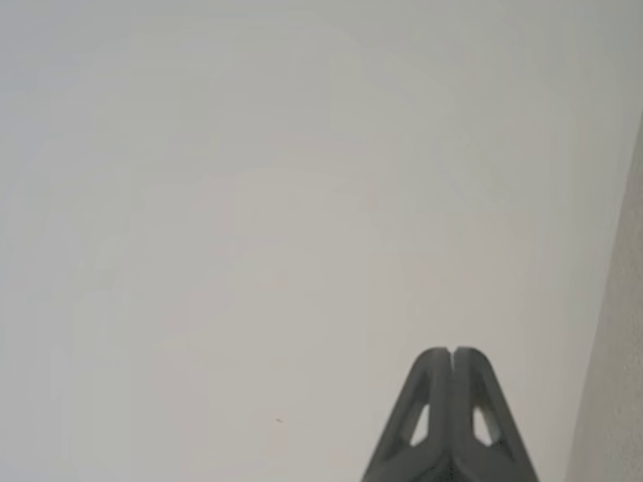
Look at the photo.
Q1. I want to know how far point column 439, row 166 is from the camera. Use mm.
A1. 571

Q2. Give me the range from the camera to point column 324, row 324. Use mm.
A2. 669

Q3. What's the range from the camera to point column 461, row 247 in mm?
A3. 608

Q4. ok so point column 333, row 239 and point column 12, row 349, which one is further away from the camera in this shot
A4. point column 12, row 349

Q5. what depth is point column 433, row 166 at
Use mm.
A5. 572

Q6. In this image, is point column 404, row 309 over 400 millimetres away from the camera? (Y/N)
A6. Y

